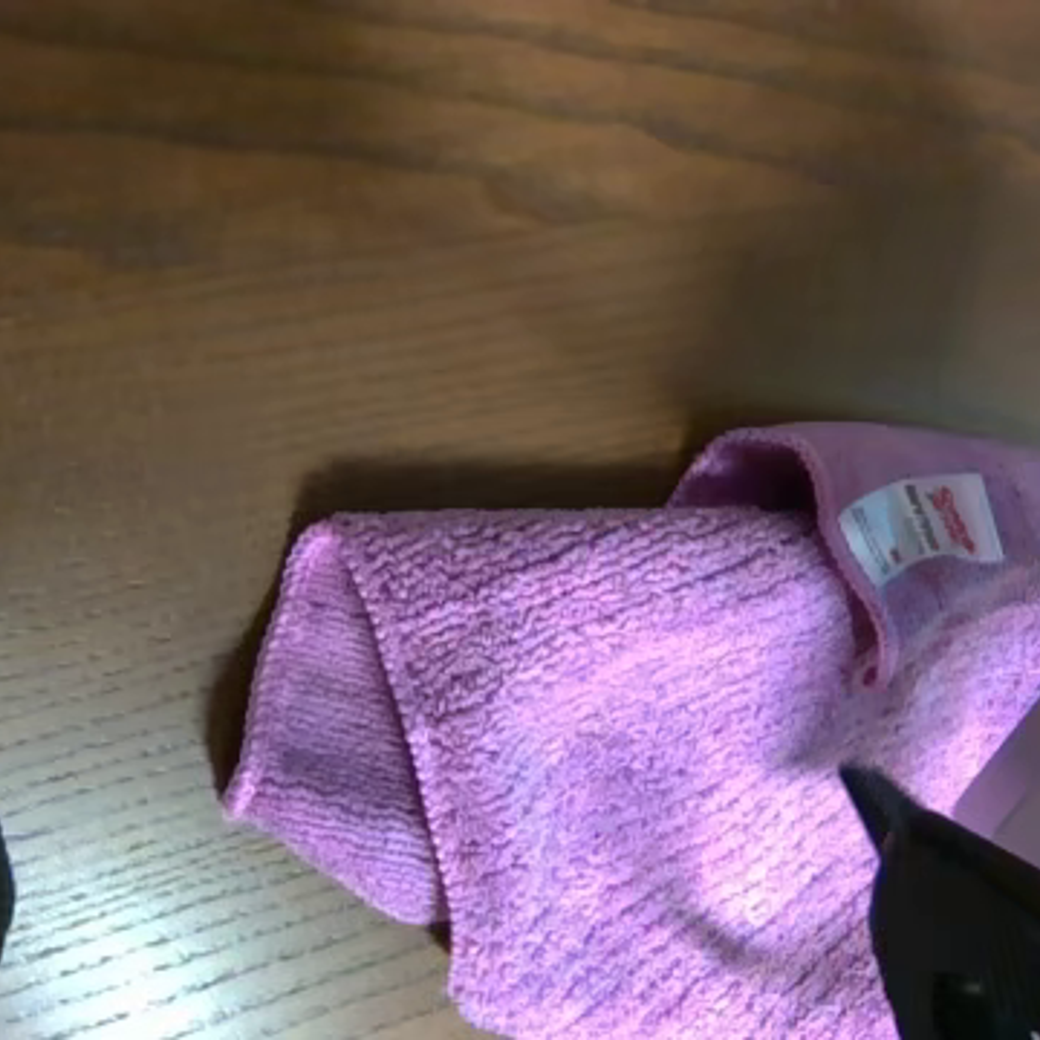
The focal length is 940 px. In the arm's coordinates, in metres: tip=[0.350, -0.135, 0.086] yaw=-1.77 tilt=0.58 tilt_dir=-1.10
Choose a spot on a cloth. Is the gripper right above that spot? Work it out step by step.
Cloth: at (576, 691)
Going straight down, the gripper lands at: (196, 645)
Offset right in the image: about 0.070 m
Offset up in the image: about -0.011 m
Image right, in the arm's axes = (cos(yaw), sin(yaw)) = (cos(-1.77), sin(-1.77)) = (-0.198, -0.980)
Image up, in the arm's axes = (-sin(yaw), cos(yaw)) = (0.980, -0.198)
Move = offset right * image right + offset up * image up = 0.070 * (-0.198, -0.980) + (-0.011) * (0.980, -0.198) = (-0.025, -0.066) m
Target = tip + move = (0.350, -0.135) + (-0.025, -0.066) = (0.325, -0.201) m
Distance to move = sqrt((-0.025)^2 + (-0.066)^2) = 0.071 m
Lined up (within 0.02 m)? 0.071 >= 0.02, so no
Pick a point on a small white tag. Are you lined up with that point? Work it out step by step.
Small white tag: at (917, 521)
Going straight down, the gripper lands at: (196, 645)
Offset right in the image: about 0.160 m
Offset up in the image: about 0.020 m
Image right, in the arm's axes = (cos(yaw), sin(yaw)) = (cos(-1.77), sin(-1.77)) = (-0.198, -0.980)
Image up, in the arm's axes = (-sin(yaw), cos(yaw)) = (0.980, -0.198)
Move = offset right * image right + offset up * image up = 0.160 * (-0.198, -0.980) + 0.020 * (0.980, -0.198) = (-0.012, -0.161) m
Target = tip + move = (0.350, -0.135) + (-0.012, -0.161) = (0.338, -0.296) m
Distance to move = sqrt((-0.012)^2 + (-0.161)^2) = 0.161 m
Lined up (within 0.02 m)? 0.161 >= 0.02, so no
